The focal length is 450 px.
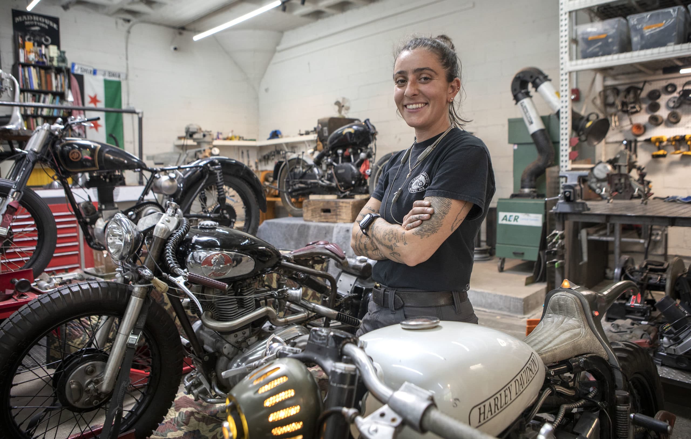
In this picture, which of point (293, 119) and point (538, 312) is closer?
point (538, 312)

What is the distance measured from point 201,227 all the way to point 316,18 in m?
6.96

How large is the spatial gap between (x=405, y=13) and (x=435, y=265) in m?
6.21

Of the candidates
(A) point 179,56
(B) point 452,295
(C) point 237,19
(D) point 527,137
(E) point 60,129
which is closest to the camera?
(B) point 452,295

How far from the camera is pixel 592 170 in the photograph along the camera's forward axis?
3.35m

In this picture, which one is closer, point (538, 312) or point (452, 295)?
point (452, 295)

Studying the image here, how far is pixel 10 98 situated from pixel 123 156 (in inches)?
37.1

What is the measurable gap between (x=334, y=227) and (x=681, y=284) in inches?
92.5

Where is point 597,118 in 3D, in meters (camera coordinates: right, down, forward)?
(2.25, -0.90, 3.98)

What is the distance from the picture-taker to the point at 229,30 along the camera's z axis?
8273 millimetres

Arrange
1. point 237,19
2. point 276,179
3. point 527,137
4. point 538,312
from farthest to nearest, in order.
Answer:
1. point 237,19
2. point 276,179
3. point 527,137
4. point 538,312

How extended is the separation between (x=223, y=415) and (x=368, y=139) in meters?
3.33

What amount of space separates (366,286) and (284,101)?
7135mm

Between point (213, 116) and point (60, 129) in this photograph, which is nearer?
point (60, 129)

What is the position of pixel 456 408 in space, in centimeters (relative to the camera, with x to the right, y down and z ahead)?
(19, 32, 76)

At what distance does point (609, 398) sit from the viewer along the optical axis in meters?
1.21

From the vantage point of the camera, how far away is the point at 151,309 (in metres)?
1.64

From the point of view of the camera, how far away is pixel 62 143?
9.73 feet

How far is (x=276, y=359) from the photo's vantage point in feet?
2.43

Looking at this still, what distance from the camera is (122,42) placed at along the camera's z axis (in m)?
7.71

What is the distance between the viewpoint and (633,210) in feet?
8.32

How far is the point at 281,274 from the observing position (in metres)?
2.06

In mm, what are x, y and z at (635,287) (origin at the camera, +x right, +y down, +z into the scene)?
(1004, 235, 1544)
